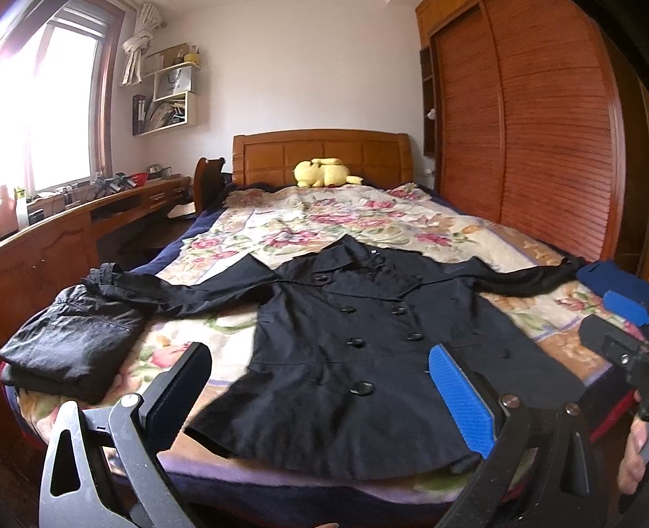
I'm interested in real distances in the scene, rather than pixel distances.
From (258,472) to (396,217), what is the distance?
1.123 meters

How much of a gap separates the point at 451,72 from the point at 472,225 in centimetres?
117.9

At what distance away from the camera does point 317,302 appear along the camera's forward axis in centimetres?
47.4

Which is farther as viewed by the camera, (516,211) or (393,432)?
(516,211)

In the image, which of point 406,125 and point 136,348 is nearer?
point 136,348

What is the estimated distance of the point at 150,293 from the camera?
18.17 inches

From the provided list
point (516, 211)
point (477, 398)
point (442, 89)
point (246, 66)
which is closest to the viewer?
point (477, 398)

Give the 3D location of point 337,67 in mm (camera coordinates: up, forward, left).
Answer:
(1567, 1629, -111)

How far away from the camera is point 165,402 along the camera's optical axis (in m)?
0.066

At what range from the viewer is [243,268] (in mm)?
540

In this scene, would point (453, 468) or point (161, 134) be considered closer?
point (453, 468)

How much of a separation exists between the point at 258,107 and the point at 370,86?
0.904m

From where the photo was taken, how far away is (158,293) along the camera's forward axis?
0.474m

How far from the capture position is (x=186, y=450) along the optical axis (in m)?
0.177

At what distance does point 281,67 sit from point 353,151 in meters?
0.923

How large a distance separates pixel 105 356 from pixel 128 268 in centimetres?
111.2

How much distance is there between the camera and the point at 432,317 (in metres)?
0.417

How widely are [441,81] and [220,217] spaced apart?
167.5cm

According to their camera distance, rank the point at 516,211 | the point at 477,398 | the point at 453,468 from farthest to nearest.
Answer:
the point at 516,211, the point at 453,468, the point at 477,398

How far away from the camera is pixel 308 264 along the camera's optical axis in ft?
2.062

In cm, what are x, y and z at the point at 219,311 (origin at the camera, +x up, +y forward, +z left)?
(-8.9, 45.9, 19.9)

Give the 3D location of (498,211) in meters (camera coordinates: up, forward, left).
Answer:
(0.272, 1.070, -0.872)

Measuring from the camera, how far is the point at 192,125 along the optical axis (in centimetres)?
165.1
